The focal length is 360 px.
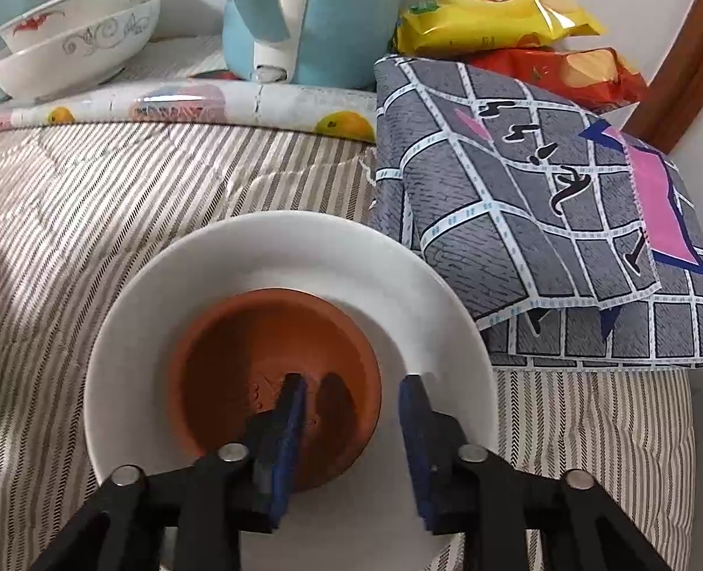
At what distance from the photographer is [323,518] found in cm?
10.3

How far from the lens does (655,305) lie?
17.5 centimetres

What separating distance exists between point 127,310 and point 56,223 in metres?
0.15

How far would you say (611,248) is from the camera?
7.02 inches

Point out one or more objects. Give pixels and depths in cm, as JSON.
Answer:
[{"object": "orange-brown bowl", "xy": [258, 357], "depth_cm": 12.3}, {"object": "grey checked cloth", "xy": [551, 222], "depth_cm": 16.5}, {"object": "white bowl", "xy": [288, 258], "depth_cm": 12.7}]

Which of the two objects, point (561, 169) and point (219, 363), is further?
point (561, 169)

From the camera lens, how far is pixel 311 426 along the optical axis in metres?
0.12

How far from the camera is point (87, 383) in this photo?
80 millimetres

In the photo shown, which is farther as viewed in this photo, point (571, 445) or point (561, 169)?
point (561, 169)

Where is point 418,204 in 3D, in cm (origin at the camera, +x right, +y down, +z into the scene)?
(2.9, -3.5, 15.0)

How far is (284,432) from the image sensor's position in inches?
3.33

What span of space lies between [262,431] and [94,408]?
1.98 inches

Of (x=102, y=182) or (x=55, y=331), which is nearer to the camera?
(x=55, y=331)

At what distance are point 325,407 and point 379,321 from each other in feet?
0.12

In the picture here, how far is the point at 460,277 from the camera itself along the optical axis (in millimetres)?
126

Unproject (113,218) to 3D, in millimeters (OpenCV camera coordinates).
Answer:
(-143, -41, 180)

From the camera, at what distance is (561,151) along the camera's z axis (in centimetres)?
18.3

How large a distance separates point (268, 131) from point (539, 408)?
24.1cm
